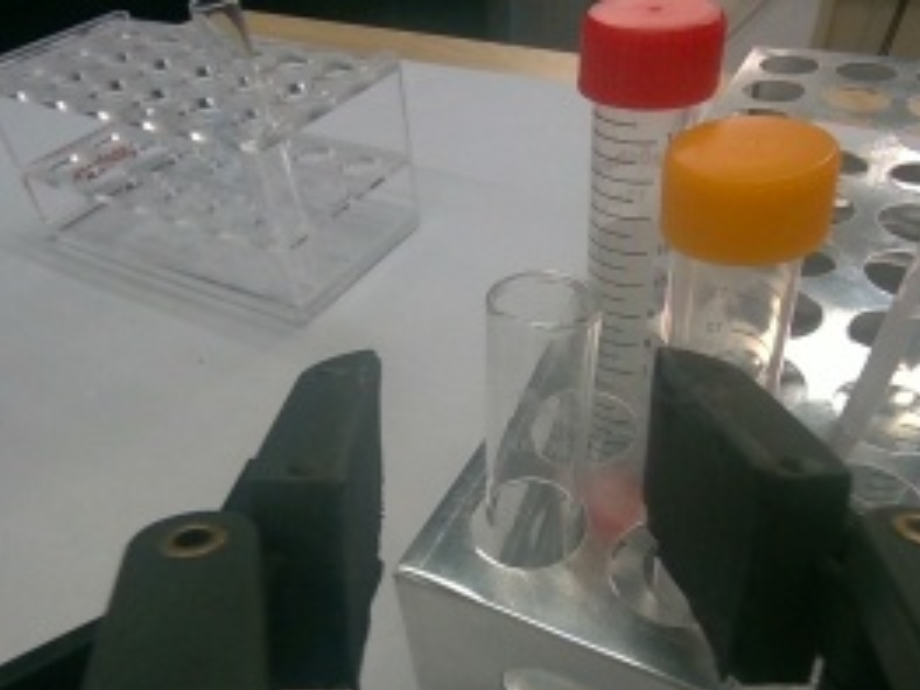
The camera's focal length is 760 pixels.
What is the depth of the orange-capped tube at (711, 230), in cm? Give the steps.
True size ≈ 1.7 cm
Edges: (663, 214), (799, 259)
Size in pixels = √((799 − 663)² + (259 − 214)²) = 143 px
Depth = focal length × true size ÷ size in pixels = 760 × 1.7 ÷ 143 = 9.0 cm
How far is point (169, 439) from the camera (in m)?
0.247
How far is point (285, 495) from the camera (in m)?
0.072
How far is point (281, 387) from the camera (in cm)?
26.3
